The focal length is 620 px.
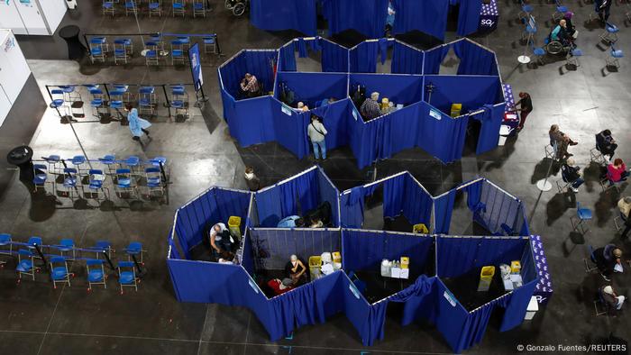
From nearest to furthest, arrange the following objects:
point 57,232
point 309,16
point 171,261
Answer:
point 171,261 < point 57,232 < point 309,16

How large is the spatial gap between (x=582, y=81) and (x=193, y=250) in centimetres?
1358

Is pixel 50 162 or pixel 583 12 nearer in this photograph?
pixel 50 162

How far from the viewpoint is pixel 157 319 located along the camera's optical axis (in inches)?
571

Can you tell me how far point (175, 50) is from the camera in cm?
2103

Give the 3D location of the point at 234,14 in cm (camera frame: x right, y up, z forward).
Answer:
(-310, 625, 2367)

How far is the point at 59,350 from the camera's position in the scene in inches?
552

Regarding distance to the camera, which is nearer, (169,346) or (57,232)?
(169,346)

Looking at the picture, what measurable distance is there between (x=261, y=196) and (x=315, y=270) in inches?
88.9

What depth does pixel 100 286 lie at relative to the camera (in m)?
15.2

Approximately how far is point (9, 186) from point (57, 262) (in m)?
3.69

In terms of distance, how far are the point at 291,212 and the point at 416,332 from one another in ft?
14.3

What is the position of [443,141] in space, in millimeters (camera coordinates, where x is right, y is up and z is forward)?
(3581, 1000, 17297)

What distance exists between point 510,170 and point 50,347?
1273 cm

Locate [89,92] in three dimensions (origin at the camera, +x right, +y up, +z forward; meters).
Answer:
(-7.36, 2.78, 20.09)

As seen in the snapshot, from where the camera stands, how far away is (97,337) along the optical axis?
14242 millimetres

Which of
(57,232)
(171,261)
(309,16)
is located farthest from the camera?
(309,16)

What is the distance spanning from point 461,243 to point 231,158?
759 centimetres

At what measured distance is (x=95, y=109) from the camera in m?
20.0

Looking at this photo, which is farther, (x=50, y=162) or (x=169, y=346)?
(x=50, y=162)

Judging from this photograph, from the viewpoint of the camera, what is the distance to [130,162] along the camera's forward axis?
17203mm

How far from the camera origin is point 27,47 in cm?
2264

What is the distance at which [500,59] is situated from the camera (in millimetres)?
21188
